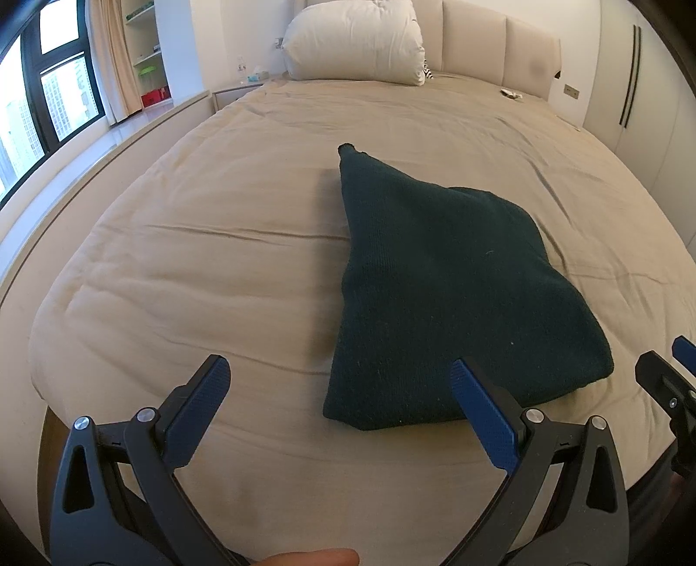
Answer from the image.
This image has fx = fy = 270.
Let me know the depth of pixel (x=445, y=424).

The depth is 19.8 centimeters.

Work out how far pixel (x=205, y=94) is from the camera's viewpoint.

About 137.2 centimeters.

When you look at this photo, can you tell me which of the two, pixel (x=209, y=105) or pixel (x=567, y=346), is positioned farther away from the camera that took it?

Looks like pixel (x=209, y=105).

